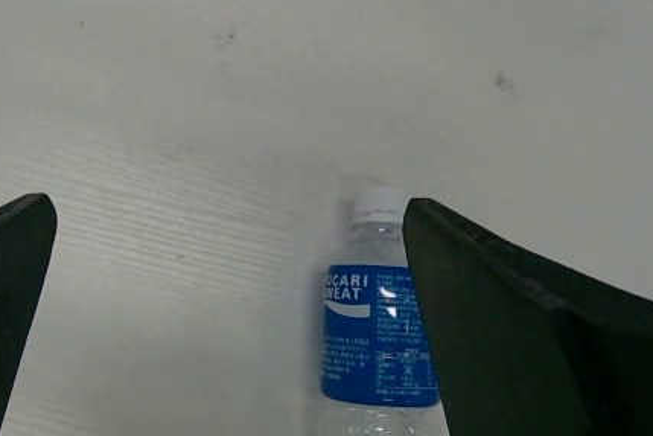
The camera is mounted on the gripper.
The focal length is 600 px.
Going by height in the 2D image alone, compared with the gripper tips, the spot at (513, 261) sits lower.
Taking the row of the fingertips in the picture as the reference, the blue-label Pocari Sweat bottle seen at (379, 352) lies below it.
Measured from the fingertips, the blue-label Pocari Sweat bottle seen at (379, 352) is 18.0 centimeters away.
